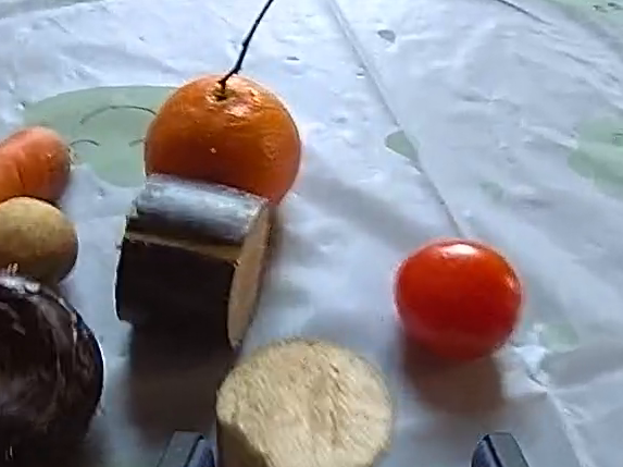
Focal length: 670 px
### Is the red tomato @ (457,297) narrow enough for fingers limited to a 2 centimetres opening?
No.

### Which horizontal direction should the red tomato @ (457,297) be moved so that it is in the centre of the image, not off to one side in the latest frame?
Left.

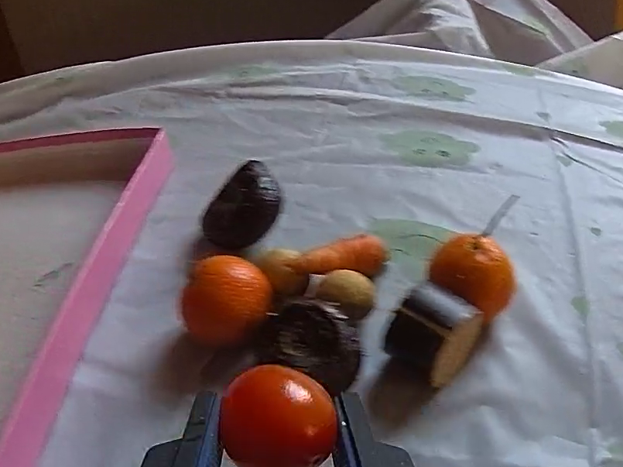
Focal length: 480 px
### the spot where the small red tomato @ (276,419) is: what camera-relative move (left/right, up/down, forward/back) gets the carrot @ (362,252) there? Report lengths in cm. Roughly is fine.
4 centimetres to the left, 4 centimetres down, 11 centimetres back.

